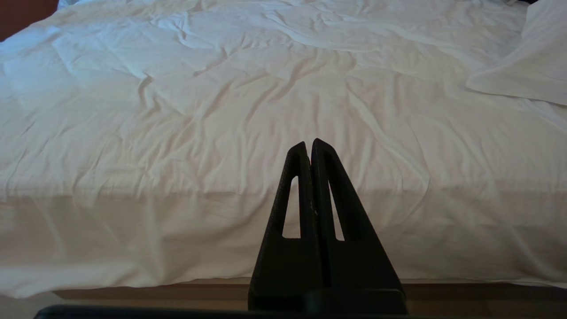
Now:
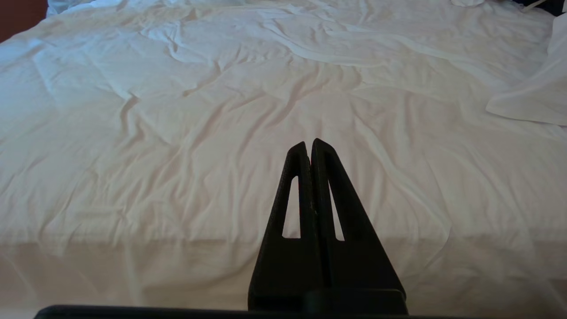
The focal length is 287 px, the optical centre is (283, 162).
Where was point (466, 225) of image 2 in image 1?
[443, 178]
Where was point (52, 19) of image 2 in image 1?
[66, 9]
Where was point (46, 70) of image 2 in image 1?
[66, 54]
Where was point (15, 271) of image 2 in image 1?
[49, 224]
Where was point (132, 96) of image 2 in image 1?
[147, 76]
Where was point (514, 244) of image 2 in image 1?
[483, 194]
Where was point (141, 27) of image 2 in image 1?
[150, 17]
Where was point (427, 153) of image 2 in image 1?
[411, 121]
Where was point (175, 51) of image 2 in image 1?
[184, 38]
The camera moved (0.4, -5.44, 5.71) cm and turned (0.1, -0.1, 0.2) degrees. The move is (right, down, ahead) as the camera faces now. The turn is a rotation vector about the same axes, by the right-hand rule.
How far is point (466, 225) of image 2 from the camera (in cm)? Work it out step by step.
Same point in image 1: (443, 178)
Lens distortion: small
Corrected for the turn = (443, 178) rotated by (-0.1, 0.1, -0.2) degrees = (444, 178)
Shift in y = 178 - 225 = -47 px
Pixels from centre = 178 - 162 = 16 px
Depth = (focal length × move down - pixels from centre × move ahead) / shift = (287 × (-5.44) - 16 × 5.71) / (-47) = (-1561.28 - 91.36) / (-47) = -1652.64 / (-47) = 35.2 cm
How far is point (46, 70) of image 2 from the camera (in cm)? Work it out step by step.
Same point in image 1: (66, 54)
Lens distortion: small
Corrected for the turn = (66, 54) rotated by (-0.1, 0.1, -0.2) degrees = (67, 55)
Shift in x = 67 - 46 = 21 px
Pixels from centre = 67 - 283 = -216 px
Depth = (focal length × move right - pixels from centre × move ahead) / shift = (287 × 0.4 - (-216) × 5.71) / 21 = (114.8 - (-1233.36)) / 21 = 1348.16 / 21 = 64.2 cm
